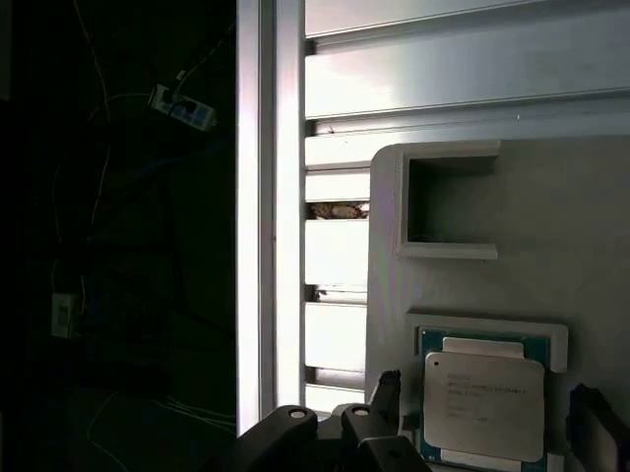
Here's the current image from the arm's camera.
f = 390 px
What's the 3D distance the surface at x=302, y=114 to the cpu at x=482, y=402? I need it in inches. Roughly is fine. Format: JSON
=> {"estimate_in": 6}
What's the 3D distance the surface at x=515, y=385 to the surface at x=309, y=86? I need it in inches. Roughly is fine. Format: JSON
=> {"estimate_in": 6}
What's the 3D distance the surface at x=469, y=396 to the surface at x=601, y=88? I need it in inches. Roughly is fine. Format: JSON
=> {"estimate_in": 5}
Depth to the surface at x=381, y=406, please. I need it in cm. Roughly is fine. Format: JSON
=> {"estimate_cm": 14}
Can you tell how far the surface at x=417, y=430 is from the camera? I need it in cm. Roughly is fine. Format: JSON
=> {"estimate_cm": 17}
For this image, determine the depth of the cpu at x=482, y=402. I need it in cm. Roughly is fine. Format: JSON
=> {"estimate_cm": 16}
